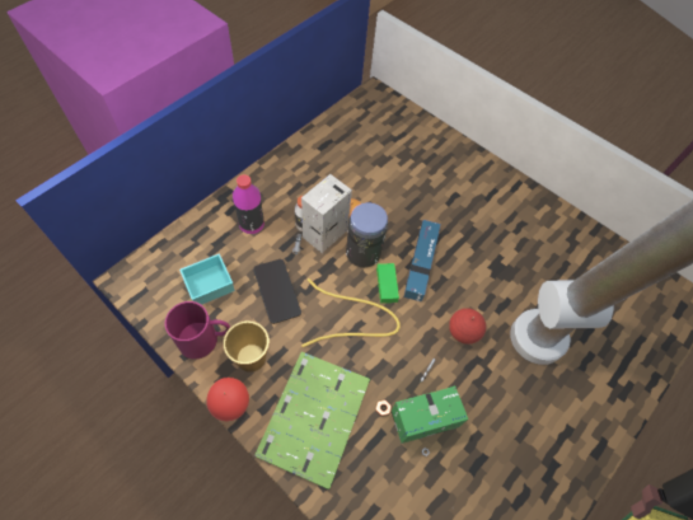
Operator: Camera-to-cup near x=247, y=345 range in mm? A rough figure will do.
Robot: around 1067 millimetres
Operator: Camera-to-tray near x=207, y=280 range in mm? A rough figure will do.
Robot: around 1143 millimetres
Operator: Find the depth of the box near x=429, y=415. (in mm) A rough figure will do.
Robot: around 949 millimetres
